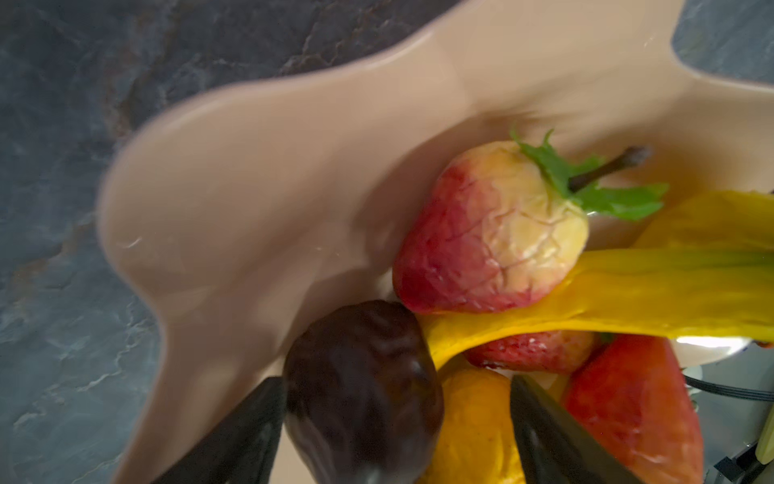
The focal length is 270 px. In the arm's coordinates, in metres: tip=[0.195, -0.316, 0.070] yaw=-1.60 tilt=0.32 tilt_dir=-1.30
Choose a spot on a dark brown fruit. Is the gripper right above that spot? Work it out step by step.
Dark brown fruit: at (365, 389)
Spot straight below the gripper: (389, 392)
Offset right in the picture ≈ -0.009 m
Offset up in the picture ≈ 0.010 m
Picture right, in the arm's axes = (cos(yaw), sin(yaw)) = (cos(-1.60), sin(-1.60)) = (-0.029, -1.000)
Picture up, in the arm's axes = (-sin(yaw), cos(yaw)) = (1.000, -0.029)
Move = offset right · picture right + offset up · picture up = -0.009 · (-0.029, -1.000) + 0.010 · (1.000, -0.029) = (0.010, 0.009) m
Target = tip + move = (0.195, -0.316) + (0.010, 0.009) = (0.205, -0.307) m
Length of the move = √(0.010² + 0.009²) = 0.013 m
Lined up (within 0.02 m)? 0.013 < 0.02, so yes
